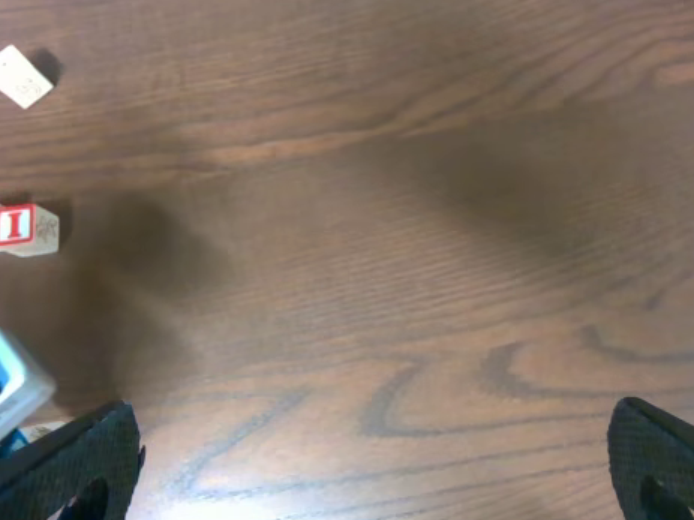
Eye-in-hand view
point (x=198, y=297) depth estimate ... 37.4cm
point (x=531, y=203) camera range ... 38.1cm
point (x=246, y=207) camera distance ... 39.0cm
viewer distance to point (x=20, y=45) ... 43.5cm
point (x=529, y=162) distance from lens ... 39.0cm
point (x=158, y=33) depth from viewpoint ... 43.3cm
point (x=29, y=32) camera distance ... 43.9cm
